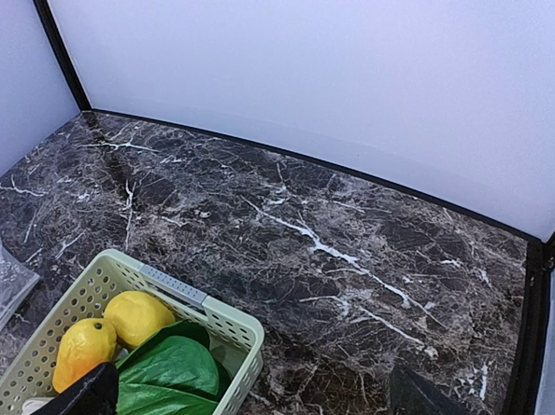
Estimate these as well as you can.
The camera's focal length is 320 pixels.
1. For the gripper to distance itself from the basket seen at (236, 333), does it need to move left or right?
right
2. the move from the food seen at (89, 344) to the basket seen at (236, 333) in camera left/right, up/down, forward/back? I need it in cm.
right: 13.6 cm, up: 1.2 cm, forward: 2.3 cm
